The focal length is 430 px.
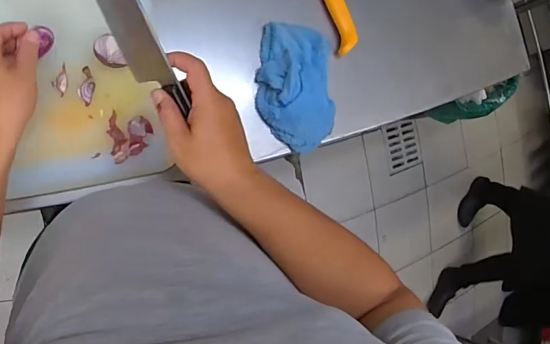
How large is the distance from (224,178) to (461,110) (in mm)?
1128

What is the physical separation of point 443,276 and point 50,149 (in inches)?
79.09

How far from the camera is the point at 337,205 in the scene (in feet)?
5.555

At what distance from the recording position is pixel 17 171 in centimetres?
45.5

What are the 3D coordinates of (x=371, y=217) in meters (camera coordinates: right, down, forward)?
(0.419, 0.201, 1.771)

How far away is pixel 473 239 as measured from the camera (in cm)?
207.7

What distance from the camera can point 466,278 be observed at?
6.689ft

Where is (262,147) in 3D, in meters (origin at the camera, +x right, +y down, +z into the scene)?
(-0.019, -0.034, 0.610)

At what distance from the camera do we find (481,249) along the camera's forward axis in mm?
2082

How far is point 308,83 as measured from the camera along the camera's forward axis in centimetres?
59.2

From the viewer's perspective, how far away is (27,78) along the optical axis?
364 mm

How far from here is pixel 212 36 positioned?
583mm

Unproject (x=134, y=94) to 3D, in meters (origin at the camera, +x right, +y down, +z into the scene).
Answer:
(-0.173, -0.096, 0.495)

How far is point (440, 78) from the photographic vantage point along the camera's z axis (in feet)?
2.498

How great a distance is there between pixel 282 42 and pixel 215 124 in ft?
0.824

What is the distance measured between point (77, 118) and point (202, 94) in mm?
188
